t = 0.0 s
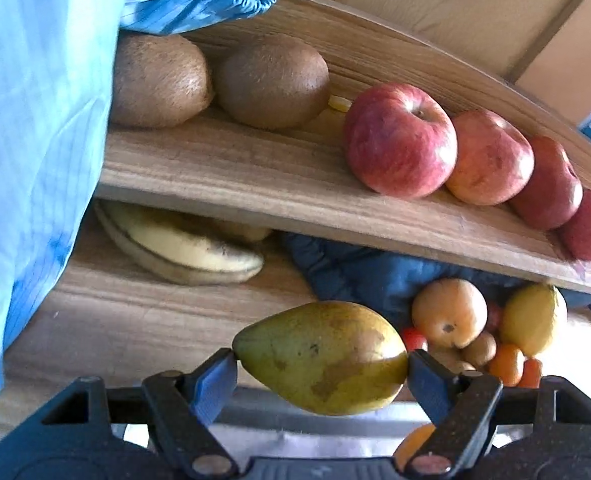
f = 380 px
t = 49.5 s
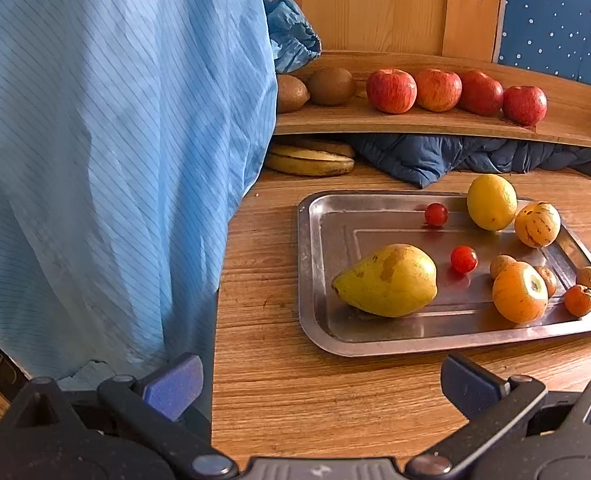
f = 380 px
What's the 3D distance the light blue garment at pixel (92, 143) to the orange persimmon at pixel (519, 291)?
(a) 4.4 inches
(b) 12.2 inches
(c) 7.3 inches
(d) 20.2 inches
(b)
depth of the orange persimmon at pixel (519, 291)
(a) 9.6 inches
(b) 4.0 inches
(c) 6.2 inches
(a)
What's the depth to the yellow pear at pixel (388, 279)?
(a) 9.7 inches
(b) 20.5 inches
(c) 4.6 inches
(a)
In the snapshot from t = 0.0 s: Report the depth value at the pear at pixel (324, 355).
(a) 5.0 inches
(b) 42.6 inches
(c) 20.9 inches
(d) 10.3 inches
(a)
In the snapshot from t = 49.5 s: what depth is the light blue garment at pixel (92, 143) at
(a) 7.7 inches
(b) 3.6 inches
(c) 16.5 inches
(a)
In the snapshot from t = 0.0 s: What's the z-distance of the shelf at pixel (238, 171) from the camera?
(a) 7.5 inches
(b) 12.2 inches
(a)
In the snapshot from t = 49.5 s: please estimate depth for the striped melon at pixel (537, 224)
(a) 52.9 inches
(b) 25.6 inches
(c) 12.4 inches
(c)
